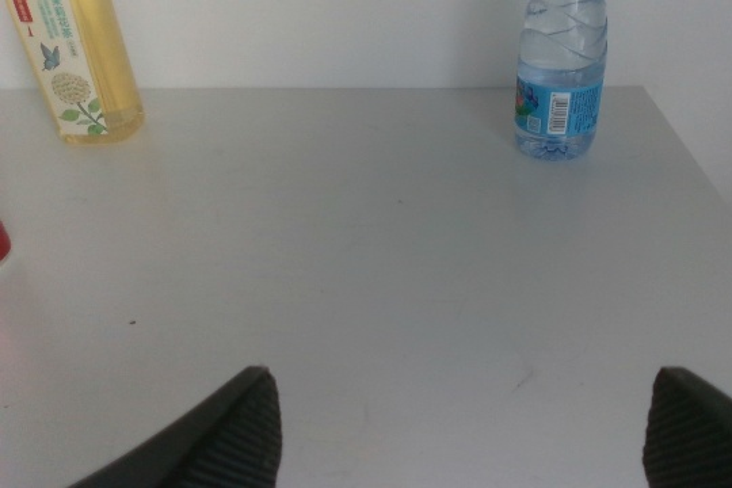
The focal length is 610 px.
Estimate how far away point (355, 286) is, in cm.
36.8
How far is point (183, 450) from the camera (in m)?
0.083
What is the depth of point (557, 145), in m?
0.475
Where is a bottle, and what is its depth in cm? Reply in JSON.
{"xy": [564, 42], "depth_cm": 43.0}
